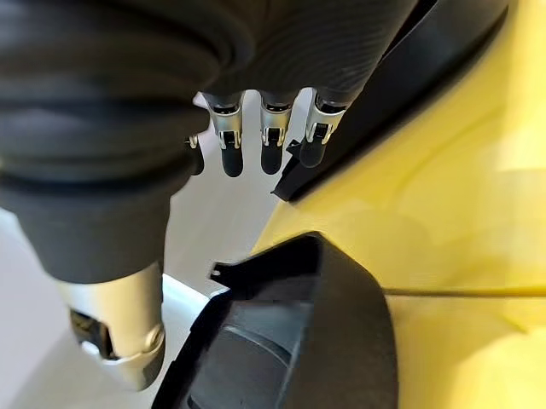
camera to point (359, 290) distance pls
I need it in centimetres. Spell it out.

Ten centimetres

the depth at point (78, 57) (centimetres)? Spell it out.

Four centimetres

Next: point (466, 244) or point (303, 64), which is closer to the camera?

Point (303, 64)

